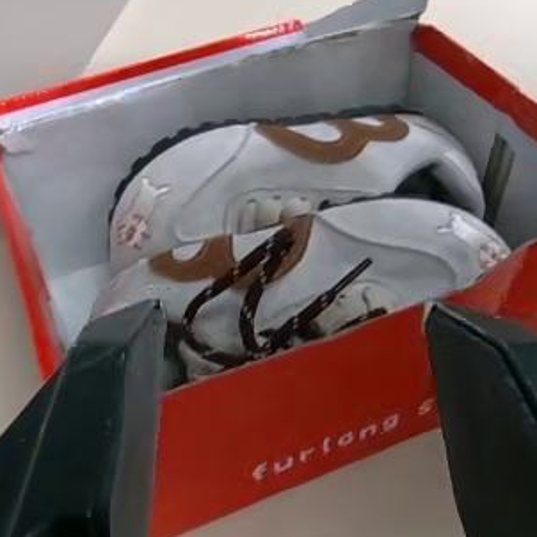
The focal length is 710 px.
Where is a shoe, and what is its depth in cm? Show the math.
Position in the image: (216, 178)
Opposite edges: (114, 205), (462, 152)
Size in the image = √((462 − 114)² + (205 − 152)²) = 352 px
True size ≈ 14.6 cm
Depth = focal length × true size ÷ size in the image = 710 × 14.6 ÷ 352 = 29.4 cm
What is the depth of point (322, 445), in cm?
24.0
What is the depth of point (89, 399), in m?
0.072
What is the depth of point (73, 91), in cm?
30.5
